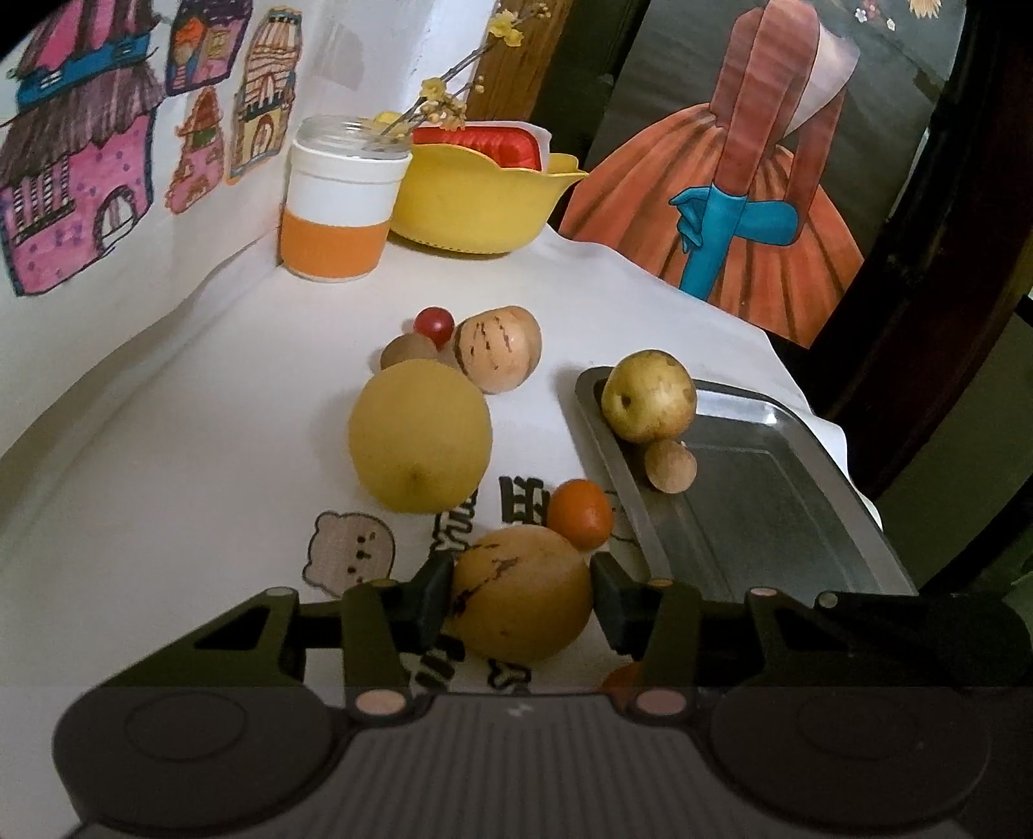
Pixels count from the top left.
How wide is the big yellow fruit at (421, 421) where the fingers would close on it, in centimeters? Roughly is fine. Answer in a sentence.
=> Edge to edge, the big yellow fruit at (421, 421) spans 5 cm.
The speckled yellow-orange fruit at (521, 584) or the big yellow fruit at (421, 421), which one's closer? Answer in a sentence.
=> Weighing the big yellow fruit at (421, 421) against the speckled yellow-orange fruit at (521, 584) for camera distance, the nearer is the speckled yellow-orange fruit.
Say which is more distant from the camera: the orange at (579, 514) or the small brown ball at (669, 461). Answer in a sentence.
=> Looking at the orange at (579, 514) and the small brown ball at (669, 461), the one further back is the small brown ball.
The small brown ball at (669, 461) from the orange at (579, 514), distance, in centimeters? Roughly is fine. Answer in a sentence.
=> The orange at (579, 514) lies at a distance from the small brown ball at (669, 461) of about 7 cm.
